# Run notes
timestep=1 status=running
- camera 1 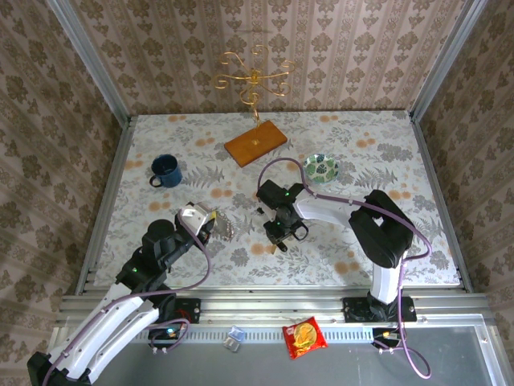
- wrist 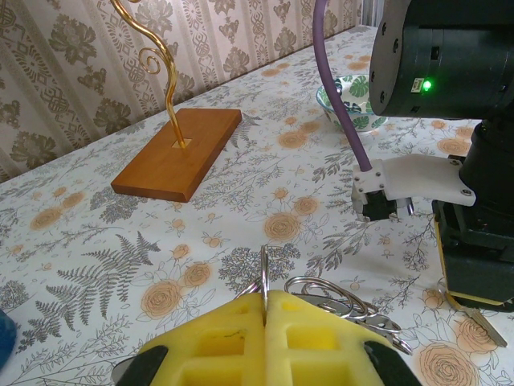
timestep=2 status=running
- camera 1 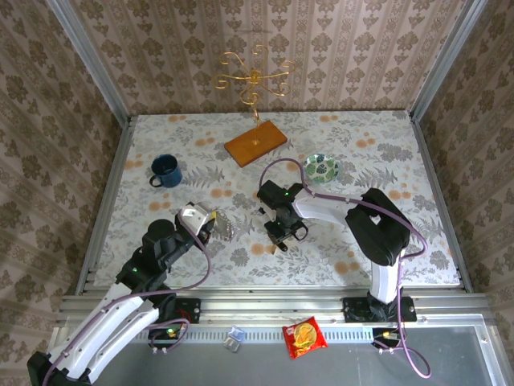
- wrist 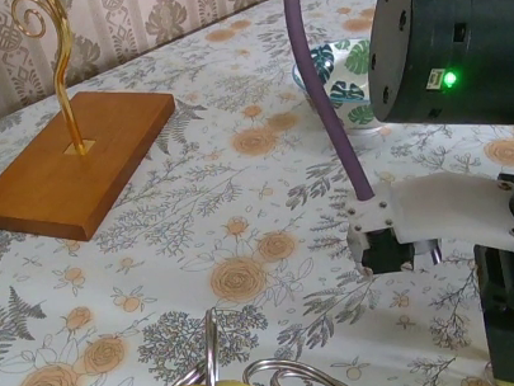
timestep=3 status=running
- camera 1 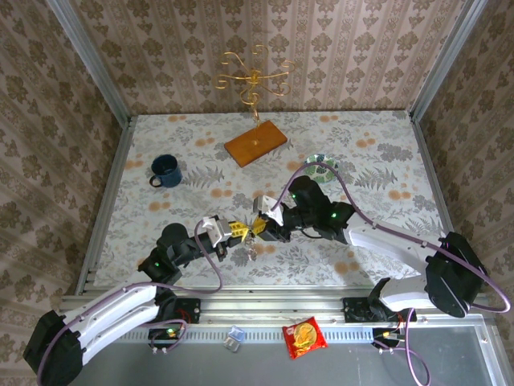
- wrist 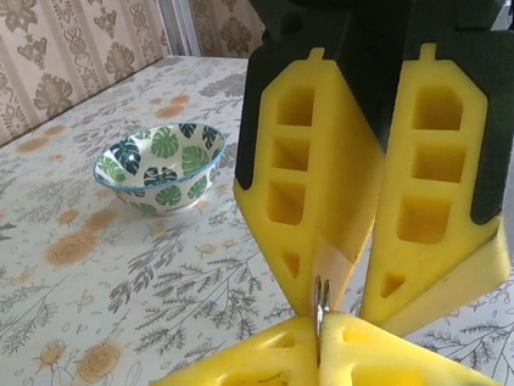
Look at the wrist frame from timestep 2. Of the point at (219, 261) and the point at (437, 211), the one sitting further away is the point at (219, 261).
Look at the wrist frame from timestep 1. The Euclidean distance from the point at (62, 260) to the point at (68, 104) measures 296 millimetres.
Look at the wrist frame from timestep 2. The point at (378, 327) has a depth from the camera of 315 millimetres.
